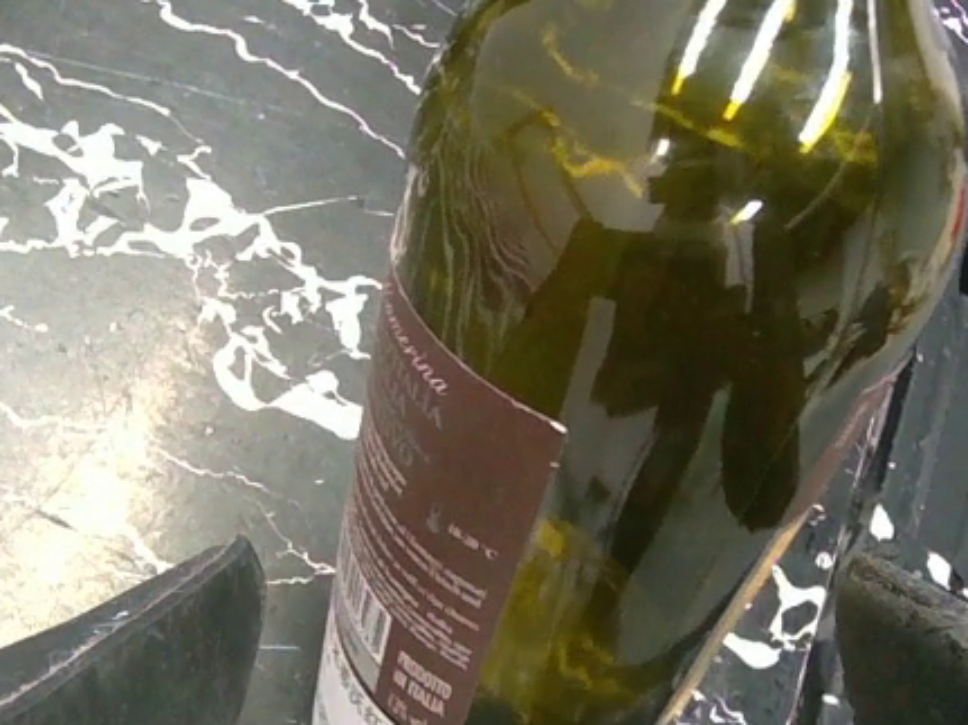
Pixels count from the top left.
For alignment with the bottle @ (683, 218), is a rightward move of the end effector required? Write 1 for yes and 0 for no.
1
